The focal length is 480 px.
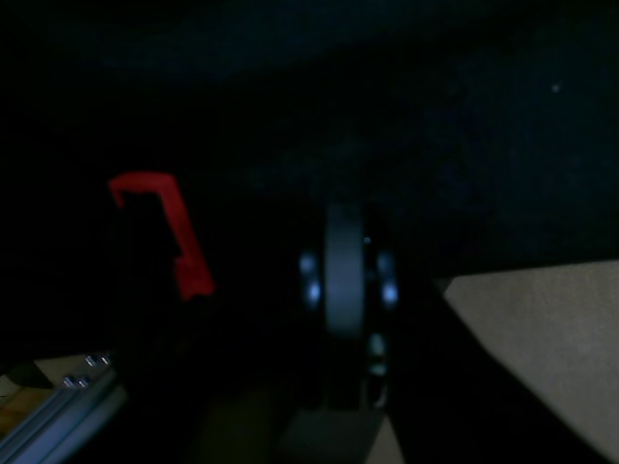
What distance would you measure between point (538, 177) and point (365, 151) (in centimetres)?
4.7

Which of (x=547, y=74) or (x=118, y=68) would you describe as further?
(x=118, y=68)

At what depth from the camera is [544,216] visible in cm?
12.4

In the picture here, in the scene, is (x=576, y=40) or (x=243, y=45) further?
(x=243, y=45)

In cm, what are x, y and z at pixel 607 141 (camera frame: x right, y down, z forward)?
(6.9, -2.1, 10.7)

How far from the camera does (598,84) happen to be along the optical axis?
10.2 cm

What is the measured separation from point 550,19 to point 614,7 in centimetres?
1.2

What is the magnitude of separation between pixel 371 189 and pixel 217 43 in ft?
0.200

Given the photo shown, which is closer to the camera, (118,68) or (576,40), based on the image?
(576,40)

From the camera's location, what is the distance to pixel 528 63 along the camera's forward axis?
10.7 cm

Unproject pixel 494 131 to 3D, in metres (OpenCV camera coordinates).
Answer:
(0.046, -0.025, 0.119)

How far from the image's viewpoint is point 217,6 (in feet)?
0.444

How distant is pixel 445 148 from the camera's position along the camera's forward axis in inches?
5.04

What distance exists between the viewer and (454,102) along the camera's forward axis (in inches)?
4.74

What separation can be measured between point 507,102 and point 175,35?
0.095 metres

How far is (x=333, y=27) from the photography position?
0.125m

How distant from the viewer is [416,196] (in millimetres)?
140

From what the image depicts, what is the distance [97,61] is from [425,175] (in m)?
0.107

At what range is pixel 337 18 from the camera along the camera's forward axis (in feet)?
0.402

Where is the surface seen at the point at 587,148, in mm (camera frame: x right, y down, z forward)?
(66, -20, 110)

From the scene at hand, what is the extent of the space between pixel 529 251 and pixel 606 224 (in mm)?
21
